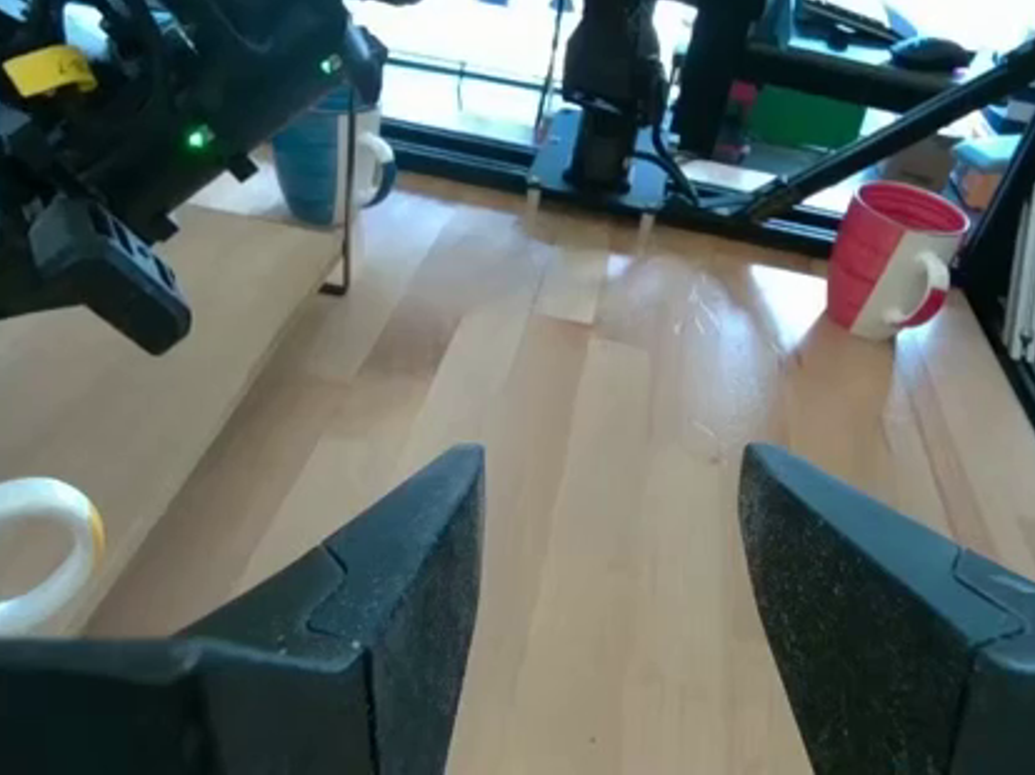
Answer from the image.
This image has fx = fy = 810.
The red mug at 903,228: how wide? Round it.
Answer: ~9 centimeters
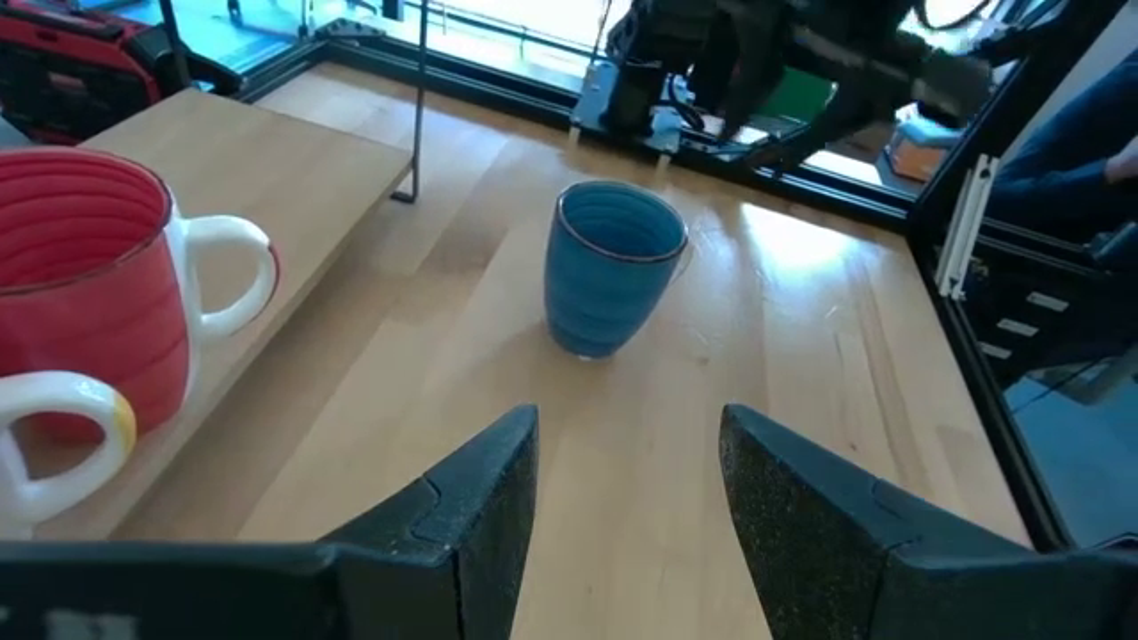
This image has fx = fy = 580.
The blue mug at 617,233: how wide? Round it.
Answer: ~8 centimeters
